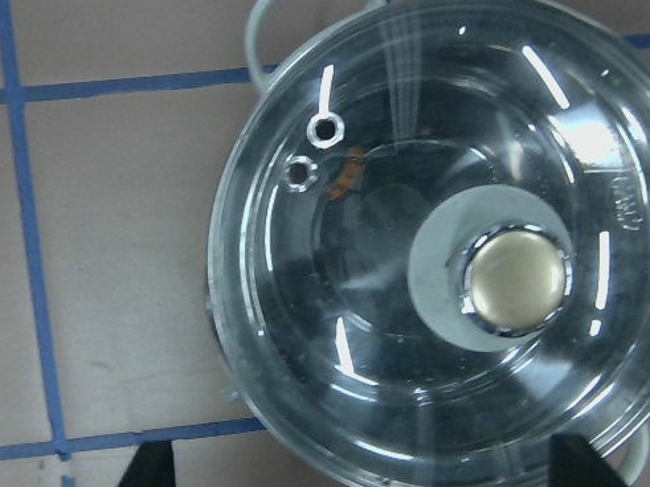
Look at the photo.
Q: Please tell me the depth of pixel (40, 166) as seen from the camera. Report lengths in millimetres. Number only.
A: 398
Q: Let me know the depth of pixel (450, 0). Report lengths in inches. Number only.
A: 11
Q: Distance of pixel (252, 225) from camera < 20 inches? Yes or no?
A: Yes.
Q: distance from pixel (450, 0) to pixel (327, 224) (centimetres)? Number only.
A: 13
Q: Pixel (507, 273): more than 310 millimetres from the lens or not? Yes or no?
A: No.
